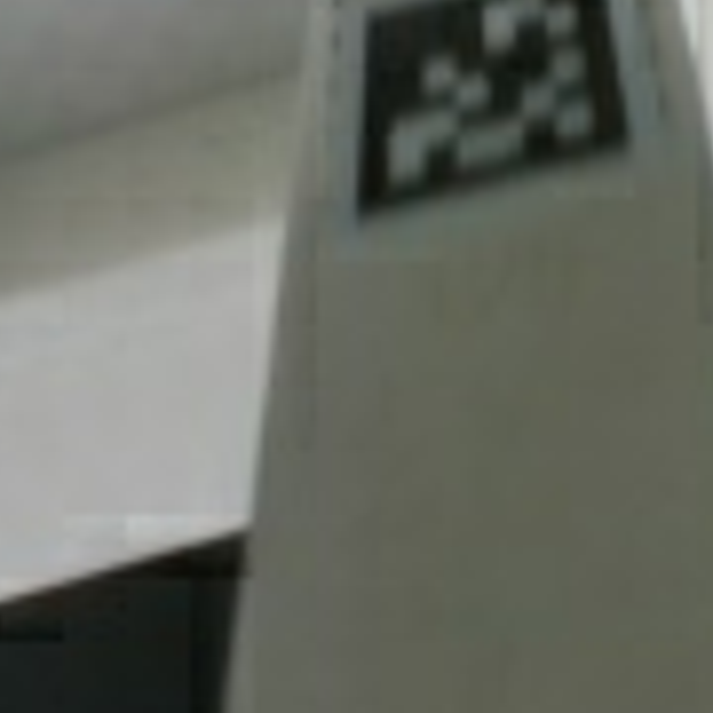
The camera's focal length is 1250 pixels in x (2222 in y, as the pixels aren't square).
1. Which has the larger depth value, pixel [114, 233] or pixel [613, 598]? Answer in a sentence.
Pixel [114, 233] is further away.
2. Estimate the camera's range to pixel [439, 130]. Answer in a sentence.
It's 9.2 centimetres away.
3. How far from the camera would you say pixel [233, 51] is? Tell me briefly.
Depth: 18.7 centimetres.
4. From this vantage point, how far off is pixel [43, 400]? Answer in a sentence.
That's 17.6 centimetres.
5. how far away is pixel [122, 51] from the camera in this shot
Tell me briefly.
Maybe 18.7 centimetres.
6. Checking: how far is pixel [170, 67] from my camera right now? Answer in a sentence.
Its depth is about 18.8 centimetres.
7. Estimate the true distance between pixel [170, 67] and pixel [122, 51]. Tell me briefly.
Looks like 0.7 centimetres.
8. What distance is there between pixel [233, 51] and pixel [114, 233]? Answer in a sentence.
That's roughly 2.5 centimetres.
